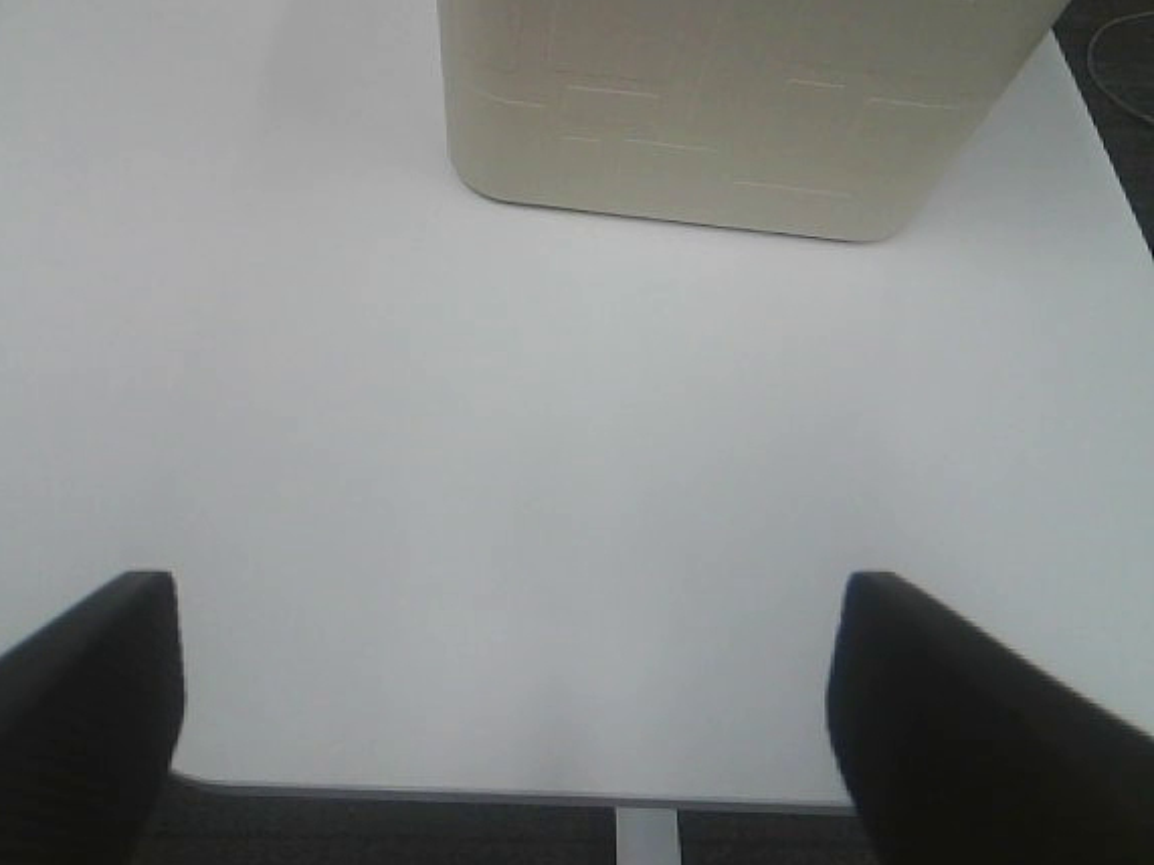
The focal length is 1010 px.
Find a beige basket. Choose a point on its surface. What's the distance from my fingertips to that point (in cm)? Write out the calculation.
Where the fingertips would meet: at (509, 644), depth ≈ 12.0 cm
Beige basket: at (750, 73), depth ≈ 38.1 cm
Ahead = object depth - fingertip depth = 38.1 - 12.0 = 26.1 cm
Right of the fingertips ≈ 9.1 cm
Down from the fingertips ≈ -14.7 cm
Straight-line distance = √(ahead² + right² + down²) = √(26.1² + 9.1² + (-14.7)²) = 31.3 cm
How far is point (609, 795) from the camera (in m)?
0.323
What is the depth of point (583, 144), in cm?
42.7
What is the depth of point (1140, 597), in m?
0.368
